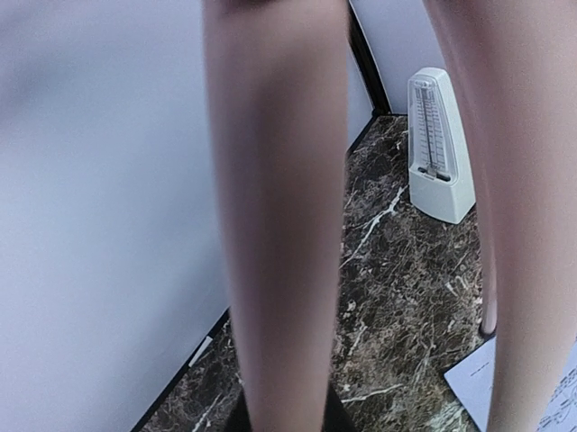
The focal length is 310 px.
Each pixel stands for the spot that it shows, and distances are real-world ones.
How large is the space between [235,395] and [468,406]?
11.31 inches

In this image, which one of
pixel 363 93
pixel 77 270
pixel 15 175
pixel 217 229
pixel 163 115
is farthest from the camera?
pixel 363 93

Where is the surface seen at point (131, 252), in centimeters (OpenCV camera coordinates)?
(-20.1, 4.8, 38.2)

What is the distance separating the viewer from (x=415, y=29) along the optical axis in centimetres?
52.8

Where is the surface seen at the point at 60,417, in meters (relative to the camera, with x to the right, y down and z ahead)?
(-0.330, 0.300, 0.312)

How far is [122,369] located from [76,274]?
16.5cm

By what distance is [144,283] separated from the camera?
1.310 ft

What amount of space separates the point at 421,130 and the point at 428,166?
0.175 ft

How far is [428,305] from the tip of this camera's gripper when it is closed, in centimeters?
29.8

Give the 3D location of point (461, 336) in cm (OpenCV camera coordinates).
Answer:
(19.8, 13.1, 28.4)

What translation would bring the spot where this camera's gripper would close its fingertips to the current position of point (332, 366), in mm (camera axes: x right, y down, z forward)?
(59, 124, 244)

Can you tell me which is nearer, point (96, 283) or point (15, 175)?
point (15, 175)

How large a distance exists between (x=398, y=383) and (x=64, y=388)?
44.3cm

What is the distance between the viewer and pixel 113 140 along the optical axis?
1.127 feet

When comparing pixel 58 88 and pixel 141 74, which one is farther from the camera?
pixel 141 74

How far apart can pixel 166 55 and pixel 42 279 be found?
0.34m

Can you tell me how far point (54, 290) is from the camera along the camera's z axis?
312 millimetres

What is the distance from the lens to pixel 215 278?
1.575 ft

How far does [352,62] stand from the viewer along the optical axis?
65.3 cm

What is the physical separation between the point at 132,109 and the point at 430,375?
18.63 inches

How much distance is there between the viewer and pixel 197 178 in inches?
17.15

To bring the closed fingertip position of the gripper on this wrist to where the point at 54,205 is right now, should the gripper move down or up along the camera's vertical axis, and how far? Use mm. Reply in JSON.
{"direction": "up", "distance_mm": 68}

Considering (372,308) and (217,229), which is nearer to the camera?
(372,308)

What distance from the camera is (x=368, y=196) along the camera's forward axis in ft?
1.68

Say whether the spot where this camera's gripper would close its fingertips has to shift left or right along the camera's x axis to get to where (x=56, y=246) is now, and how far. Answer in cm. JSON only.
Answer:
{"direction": "left", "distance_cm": 27.9}

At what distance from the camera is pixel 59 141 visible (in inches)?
11.67

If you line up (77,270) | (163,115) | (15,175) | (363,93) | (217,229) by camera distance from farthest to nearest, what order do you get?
(363,93) → (217,229) → (163,115) → (77,270) → (15,175)
